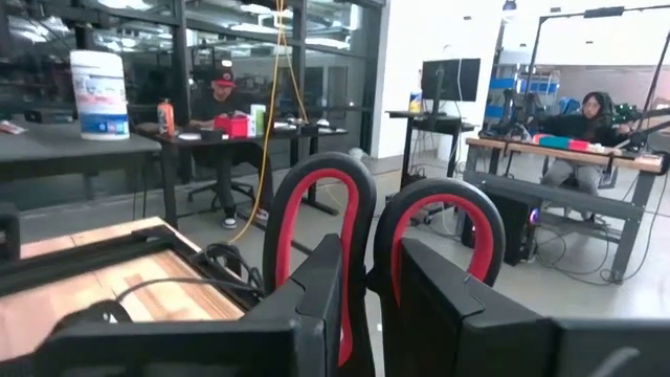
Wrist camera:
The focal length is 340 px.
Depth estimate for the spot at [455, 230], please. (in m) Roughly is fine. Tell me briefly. Approximately 2.9 meters.
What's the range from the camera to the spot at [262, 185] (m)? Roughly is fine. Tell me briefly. Maybe 2.6 meters.
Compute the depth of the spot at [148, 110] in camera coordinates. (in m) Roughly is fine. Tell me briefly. It's 3.3 meters away.
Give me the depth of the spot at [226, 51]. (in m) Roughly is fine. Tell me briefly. It's roughly 3.5 meters from the lens.
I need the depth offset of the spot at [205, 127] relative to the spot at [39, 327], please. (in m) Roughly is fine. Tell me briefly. The gap is 2.0 meters.
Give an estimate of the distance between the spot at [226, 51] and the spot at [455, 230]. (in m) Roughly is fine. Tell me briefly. Estimated: 2.9 meters.
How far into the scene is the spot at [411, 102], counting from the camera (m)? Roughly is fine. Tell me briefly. It's 3.2 meters away.
